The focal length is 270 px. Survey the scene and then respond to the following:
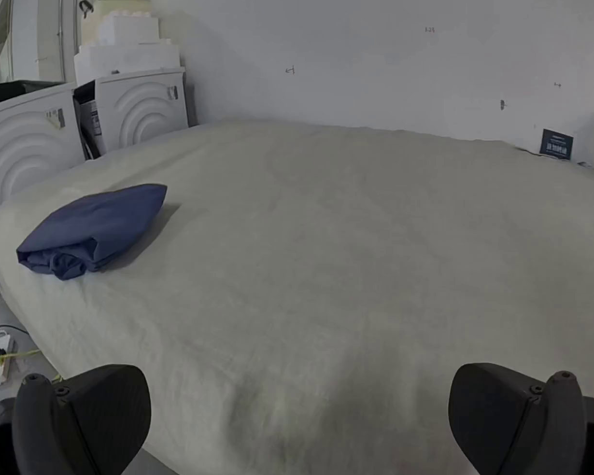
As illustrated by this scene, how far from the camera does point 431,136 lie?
916 millimetres

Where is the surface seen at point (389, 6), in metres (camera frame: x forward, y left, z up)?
(0.837, -0.389, 0.977)

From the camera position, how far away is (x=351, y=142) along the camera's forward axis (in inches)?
29.74

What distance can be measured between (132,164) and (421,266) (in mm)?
743

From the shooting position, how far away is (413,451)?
123 millimetres

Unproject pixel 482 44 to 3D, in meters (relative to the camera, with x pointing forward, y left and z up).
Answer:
(0.763, -0.761, 0.793)

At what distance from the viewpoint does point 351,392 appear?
16.4 centimetres

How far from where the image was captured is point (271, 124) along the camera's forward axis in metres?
1.12

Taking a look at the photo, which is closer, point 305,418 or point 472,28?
point 305,418

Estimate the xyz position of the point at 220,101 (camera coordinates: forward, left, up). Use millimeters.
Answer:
(1378, 432, 765)

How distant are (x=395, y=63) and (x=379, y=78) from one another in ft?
0.33

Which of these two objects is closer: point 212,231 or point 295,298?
point 295,298

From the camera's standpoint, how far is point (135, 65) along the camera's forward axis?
3.249 ft

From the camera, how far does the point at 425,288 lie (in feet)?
0.80

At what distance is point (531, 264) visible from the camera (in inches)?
10.01

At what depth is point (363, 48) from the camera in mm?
984

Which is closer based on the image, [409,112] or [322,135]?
[322,135]

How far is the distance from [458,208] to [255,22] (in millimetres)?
1329

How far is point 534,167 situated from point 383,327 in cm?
77.9

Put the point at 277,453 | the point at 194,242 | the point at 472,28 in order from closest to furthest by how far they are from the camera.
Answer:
1. the point at 277,453
2. the point at 194,242
3. the point at 472,28

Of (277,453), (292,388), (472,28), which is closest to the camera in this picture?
(277,453)

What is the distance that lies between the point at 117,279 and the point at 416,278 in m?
0.32

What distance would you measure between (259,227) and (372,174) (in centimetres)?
26.5
